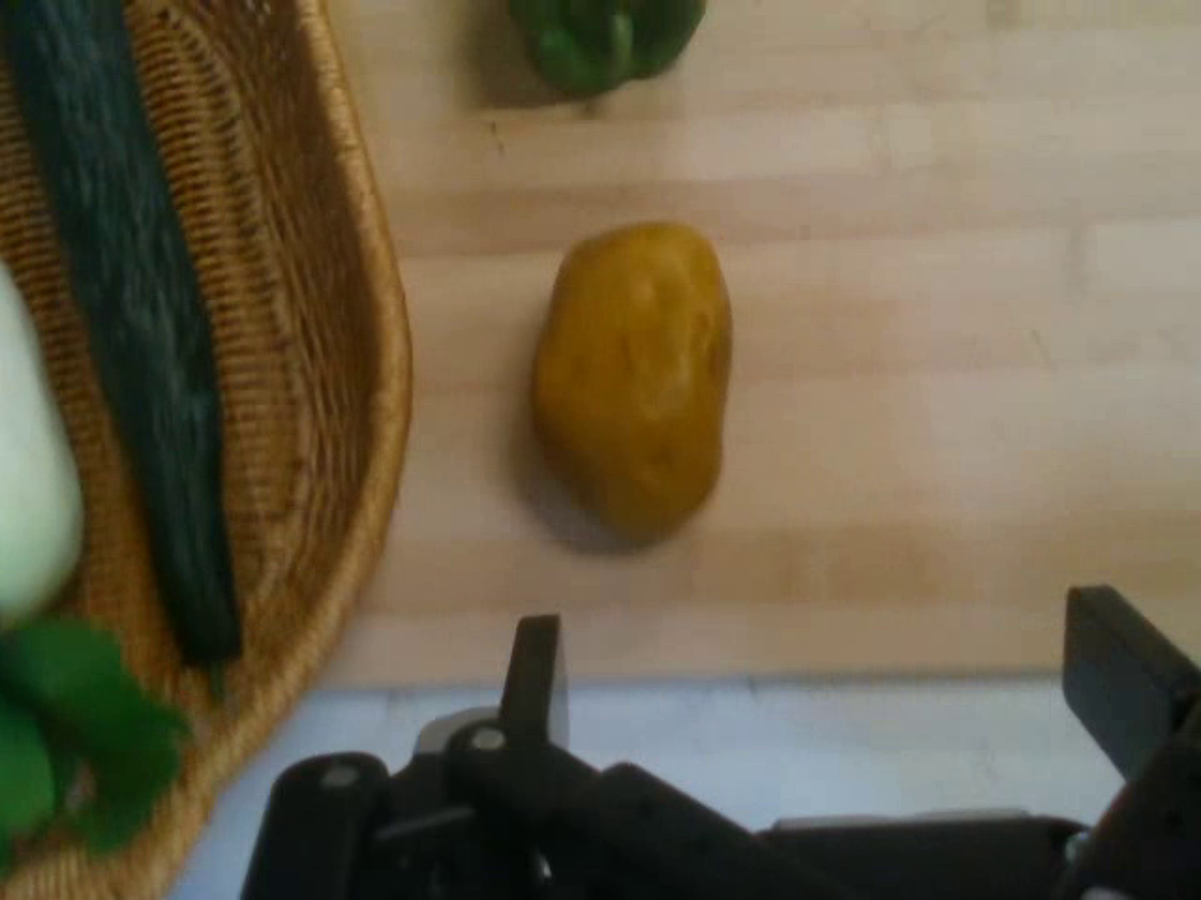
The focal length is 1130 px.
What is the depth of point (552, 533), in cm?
35.8
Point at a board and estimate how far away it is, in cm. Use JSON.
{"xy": [939, 469], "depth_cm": 35.7}
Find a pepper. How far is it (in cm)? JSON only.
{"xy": [605, 40], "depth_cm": 36.8}
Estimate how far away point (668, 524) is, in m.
0.333
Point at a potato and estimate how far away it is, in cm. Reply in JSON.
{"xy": [635, 381], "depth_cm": 31.9}
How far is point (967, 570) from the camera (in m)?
0.348
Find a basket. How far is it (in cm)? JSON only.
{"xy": [366, 374], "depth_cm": 34.6}
